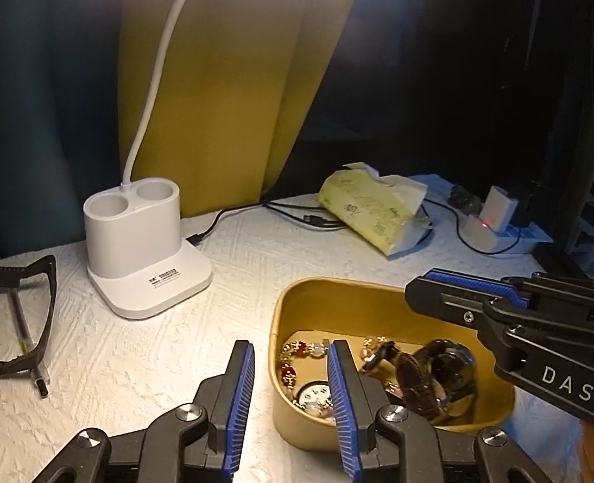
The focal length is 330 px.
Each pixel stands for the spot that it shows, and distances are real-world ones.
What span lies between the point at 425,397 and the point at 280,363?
10.1 cm

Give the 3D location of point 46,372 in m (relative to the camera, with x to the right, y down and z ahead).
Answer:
(-0.174, 0.088, 0.171)

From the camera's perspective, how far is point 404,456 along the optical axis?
2.40 inches

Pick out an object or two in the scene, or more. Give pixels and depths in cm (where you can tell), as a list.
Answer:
- white-faced pocket watch (315, 393): 20.3 cm
- brown-strapped wristwatch (437, 375)

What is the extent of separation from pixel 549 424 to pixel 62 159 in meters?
0.511

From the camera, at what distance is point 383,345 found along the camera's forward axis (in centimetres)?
20.8

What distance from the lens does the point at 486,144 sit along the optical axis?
82.0 centimetres

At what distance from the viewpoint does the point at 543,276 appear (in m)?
0.149

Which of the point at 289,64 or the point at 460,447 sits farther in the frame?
the point at 289,64

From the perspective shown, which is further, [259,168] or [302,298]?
[259,168]

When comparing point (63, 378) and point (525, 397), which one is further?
point (525, 397)

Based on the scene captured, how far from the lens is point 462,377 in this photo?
204 mm

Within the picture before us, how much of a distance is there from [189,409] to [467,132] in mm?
878

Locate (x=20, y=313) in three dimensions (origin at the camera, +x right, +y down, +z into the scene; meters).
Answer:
(-0.228, 0.055, 0.201)

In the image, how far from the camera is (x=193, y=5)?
22.5 cm

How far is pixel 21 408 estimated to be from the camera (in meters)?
0.143

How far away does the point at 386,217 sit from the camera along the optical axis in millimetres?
358

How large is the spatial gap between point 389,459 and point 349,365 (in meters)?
0.039
